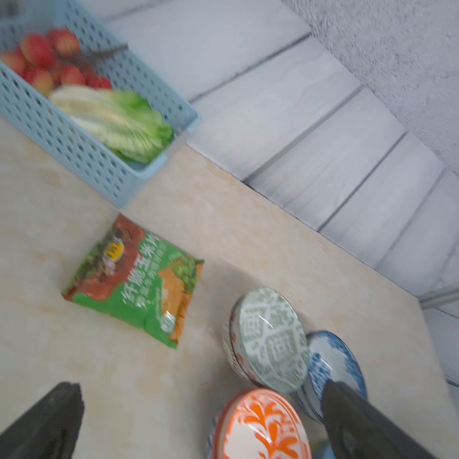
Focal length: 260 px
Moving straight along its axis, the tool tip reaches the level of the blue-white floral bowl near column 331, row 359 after 20.5 cm.
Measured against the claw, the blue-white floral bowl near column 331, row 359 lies right.
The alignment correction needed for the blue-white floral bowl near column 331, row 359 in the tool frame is 20.7 cm right and 23.2 cm down.
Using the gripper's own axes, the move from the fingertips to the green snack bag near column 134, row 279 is 6.5 cm left, 8.2 cm down and 18.2 cm forward.
